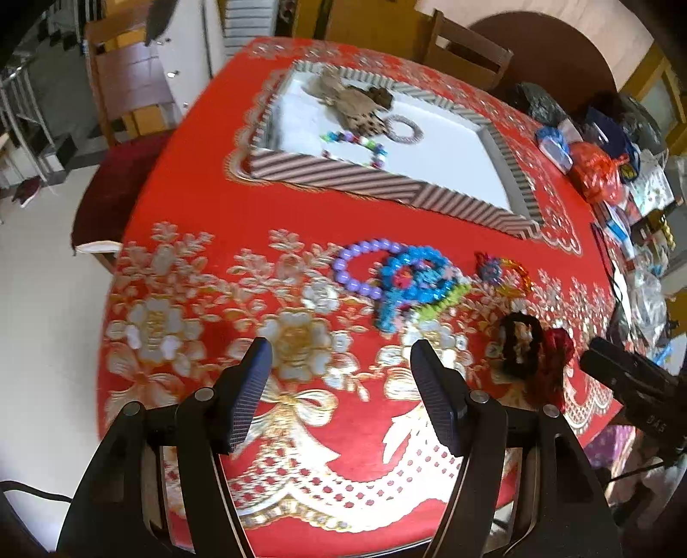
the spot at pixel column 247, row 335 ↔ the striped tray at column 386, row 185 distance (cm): 17
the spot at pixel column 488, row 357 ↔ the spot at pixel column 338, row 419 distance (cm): 14
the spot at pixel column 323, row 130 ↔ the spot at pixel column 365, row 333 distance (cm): 22
